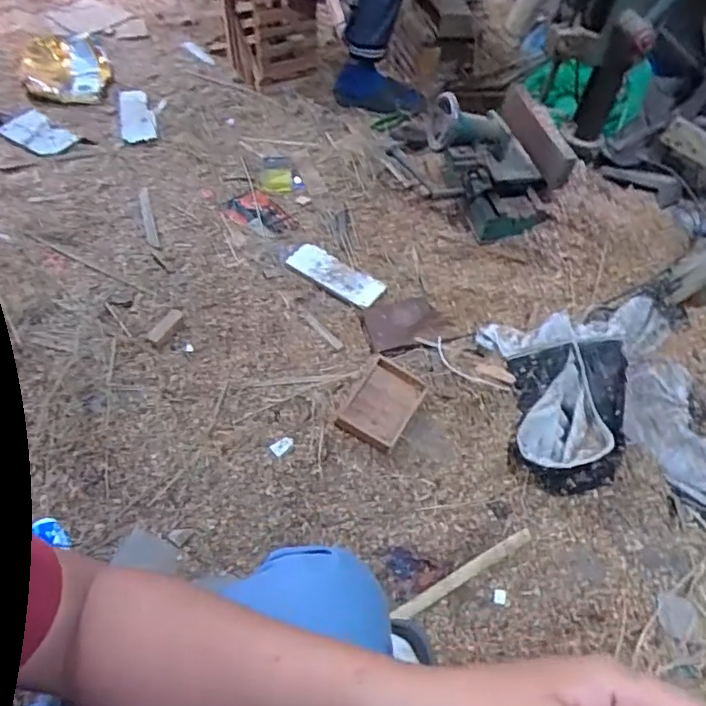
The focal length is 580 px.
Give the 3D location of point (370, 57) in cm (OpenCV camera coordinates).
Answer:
(4.8, -80.5, 159.3)

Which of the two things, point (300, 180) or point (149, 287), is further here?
point (300, 180)

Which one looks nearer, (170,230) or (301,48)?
(170,230)

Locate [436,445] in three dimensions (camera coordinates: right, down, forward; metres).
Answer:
(0.154, 0.170, 1.075)

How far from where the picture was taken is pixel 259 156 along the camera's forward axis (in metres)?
1.503

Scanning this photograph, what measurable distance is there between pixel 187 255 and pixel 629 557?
3.382 feet

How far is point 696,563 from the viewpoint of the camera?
95.0 cm

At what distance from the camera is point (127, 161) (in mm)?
1460

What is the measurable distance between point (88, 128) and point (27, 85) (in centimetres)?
20.3

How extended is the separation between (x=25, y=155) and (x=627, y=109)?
4.803 feet

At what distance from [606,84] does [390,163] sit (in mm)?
532

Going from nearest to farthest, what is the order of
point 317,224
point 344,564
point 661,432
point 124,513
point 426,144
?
point 344,564 → point 124,513 → point 661,432 → point 317,224 → point 426,144

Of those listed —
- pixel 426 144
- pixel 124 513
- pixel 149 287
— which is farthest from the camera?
pixel 426 144

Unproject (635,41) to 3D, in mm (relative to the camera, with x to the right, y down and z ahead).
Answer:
(504, -556, 1043)

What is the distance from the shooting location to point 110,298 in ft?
3.899

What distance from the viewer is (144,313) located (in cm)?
118.3

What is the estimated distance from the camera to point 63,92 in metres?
1.539

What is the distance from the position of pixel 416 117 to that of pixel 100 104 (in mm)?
835

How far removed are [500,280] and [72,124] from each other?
3.769 feet

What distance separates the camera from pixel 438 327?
1.203m

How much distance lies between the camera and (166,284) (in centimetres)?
123.5

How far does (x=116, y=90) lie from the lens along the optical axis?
5.225ft

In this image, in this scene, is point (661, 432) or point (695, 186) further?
point (695, 186)
